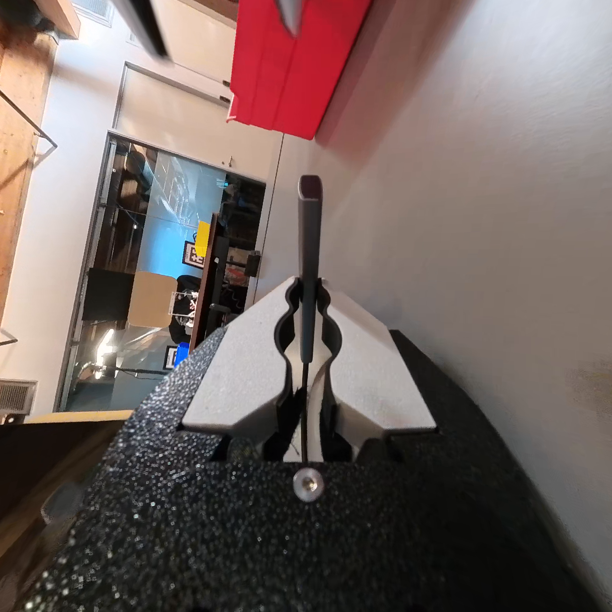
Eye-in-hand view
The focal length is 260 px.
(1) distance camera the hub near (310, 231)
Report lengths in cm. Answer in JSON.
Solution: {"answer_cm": 10.5}
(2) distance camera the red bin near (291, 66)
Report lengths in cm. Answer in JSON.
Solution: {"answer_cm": 25.1}
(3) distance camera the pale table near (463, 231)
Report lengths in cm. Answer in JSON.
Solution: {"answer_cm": 9.6}
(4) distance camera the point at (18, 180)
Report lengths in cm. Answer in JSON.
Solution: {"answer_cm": 299.1}
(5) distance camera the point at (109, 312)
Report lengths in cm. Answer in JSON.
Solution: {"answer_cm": 148.7}
